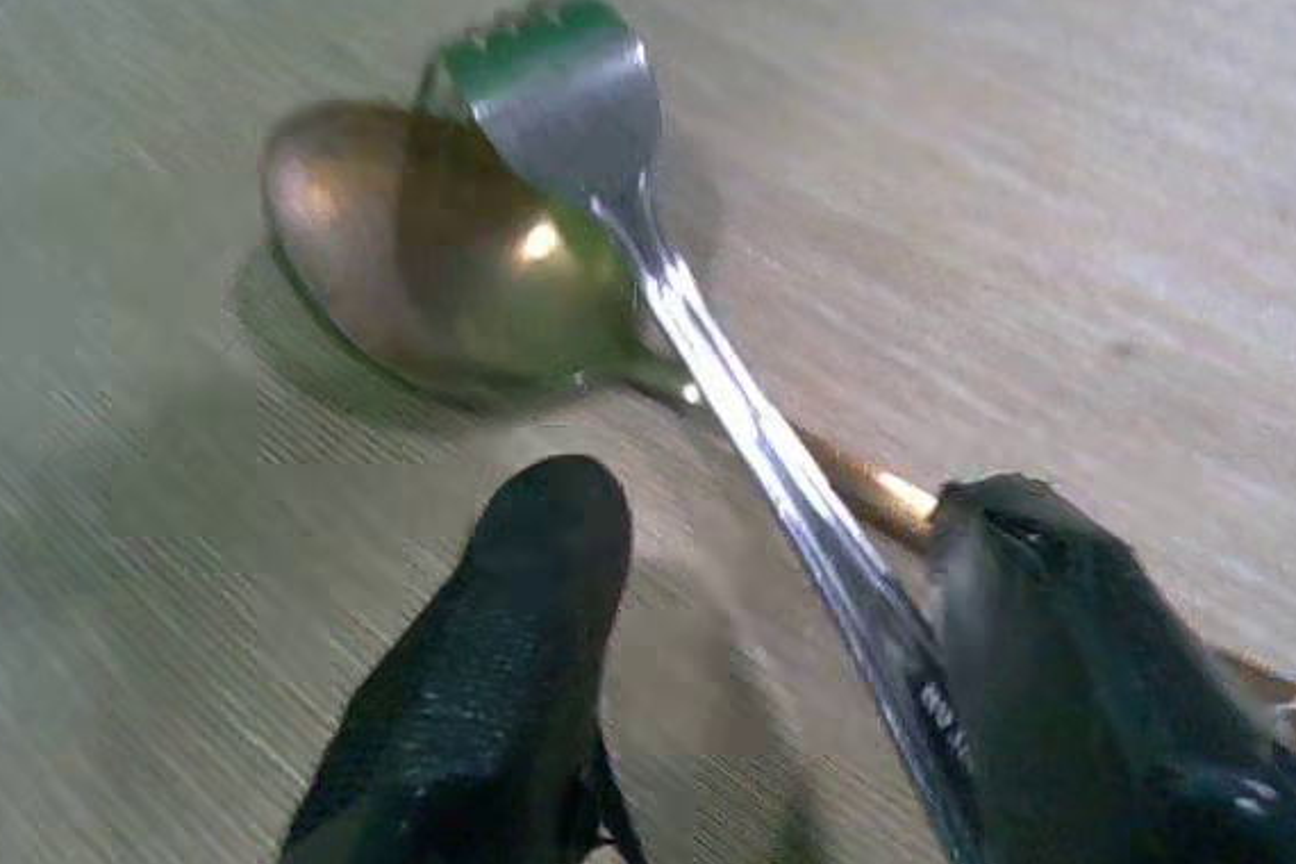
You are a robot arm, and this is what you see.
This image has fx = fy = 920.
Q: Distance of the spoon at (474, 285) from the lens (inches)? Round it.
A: 5
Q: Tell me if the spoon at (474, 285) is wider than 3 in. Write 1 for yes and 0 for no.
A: 0
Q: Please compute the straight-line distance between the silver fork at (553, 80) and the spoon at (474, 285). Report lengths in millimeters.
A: 37
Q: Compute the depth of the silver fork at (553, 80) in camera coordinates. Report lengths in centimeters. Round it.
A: 14
